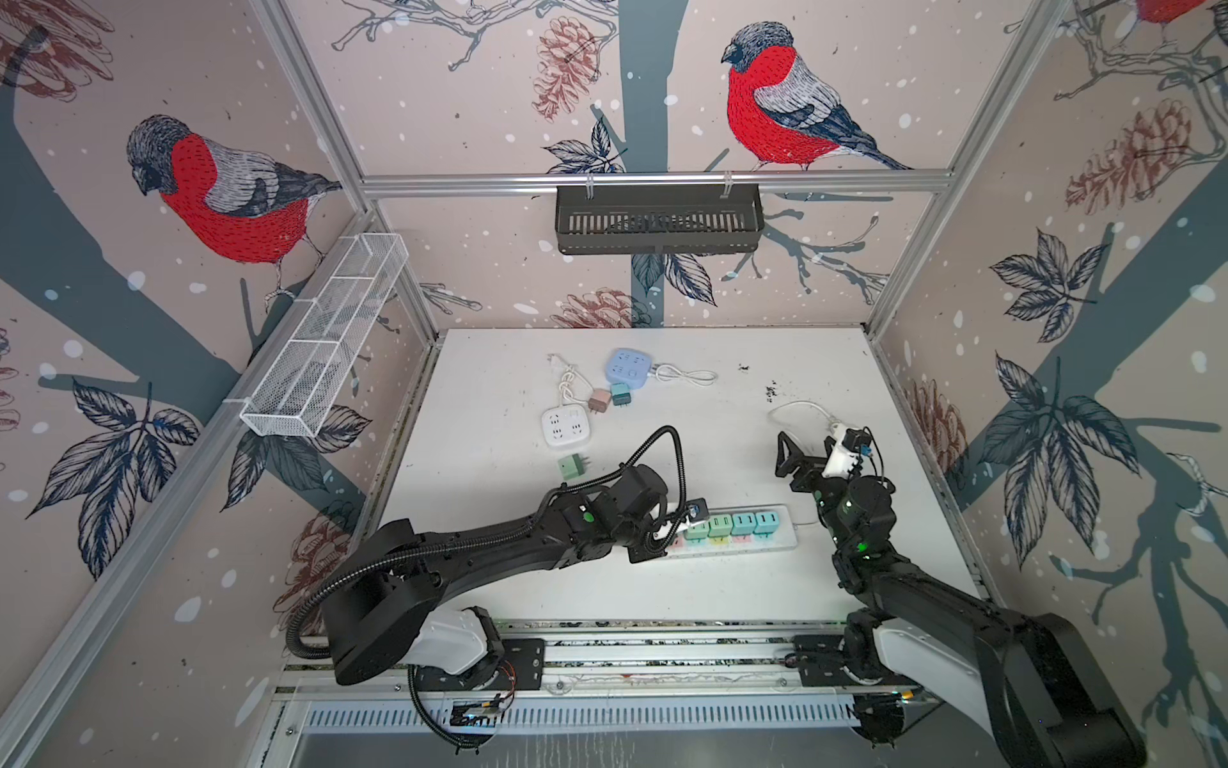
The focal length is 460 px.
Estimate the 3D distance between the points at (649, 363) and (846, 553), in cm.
60.6
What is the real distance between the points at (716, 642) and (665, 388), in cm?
53.6
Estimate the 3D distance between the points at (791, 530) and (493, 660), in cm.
54.8
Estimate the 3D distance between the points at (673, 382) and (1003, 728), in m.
0.787
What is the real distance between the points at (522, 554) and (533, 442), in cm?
51.2
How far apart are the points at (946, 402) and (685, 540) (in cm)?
63.1
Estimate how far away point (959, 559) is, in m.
0.865
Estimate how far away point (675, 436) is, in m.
0.680
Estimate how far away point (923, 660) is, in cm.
55.9
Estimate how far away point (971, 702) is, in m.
0.488
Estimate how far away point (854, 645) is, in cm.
66.4
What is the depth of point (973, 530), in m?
0.925
